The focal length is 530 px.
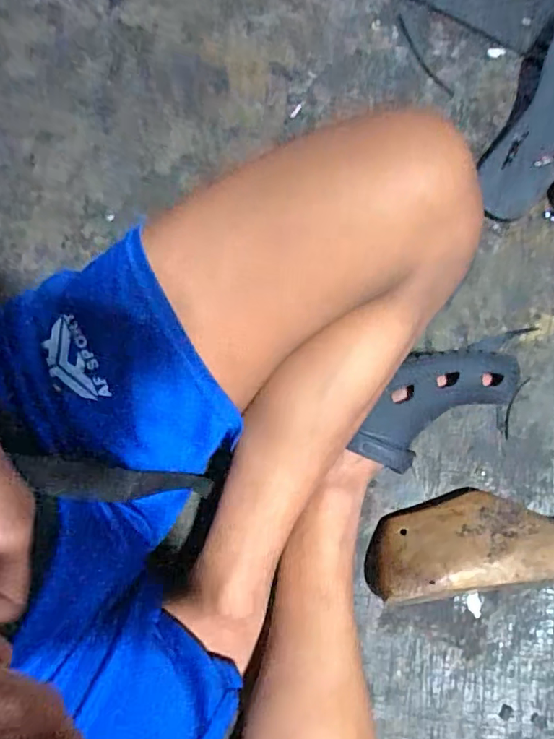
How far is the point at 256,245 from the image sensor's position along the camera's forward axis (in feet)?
1.092

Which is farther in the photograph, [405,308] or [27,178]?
[27,178]

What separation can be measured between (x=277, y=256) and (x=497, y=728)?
44.1cm

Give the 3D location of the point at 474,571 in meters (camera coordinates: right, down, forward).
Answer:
(0.163, 0.169, 0.400)

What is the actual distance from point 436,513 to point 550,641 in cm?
16.1

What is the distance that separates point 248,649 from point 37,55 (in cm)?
67.3

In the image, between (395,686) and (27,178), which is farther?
(27,178)

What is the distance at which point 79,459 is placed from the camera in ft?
1.189

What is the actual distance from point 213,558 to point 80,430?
0.143 meters

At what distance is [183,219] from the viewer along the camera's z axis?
34.8 centimetres

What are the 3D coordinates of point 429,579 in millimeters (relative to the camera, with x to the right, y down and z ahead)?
(127, 177, 405)

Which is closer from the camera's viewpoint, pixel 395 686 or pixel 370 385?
pixel 370 385

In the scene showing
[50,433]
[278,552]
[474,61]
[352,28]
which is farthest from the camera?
[352,28]

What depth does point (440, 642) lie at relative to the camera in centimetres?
44.1

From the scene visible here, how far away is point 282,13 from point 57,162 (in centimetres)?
31.3

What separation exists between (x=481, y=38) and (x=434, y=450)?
1.503ft

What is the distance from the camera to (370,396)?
1.196 ft

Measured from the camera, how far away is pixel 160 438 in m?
0.371

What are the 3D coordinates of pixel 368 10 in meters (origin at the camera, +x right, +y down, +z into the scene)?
(0.112, -0.406, 0.656)

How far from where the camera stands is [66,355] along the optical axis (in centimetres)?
36.2

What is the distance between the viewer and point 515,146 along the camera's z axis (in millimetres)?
538

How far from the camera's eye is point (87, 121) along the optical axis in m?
0.646

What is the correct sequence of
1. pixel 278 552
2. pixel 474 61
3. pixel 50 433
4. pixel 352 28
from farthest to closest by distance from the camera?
pixel 352 28
pixel 474 61
pixel 278 552
pixel 50 433
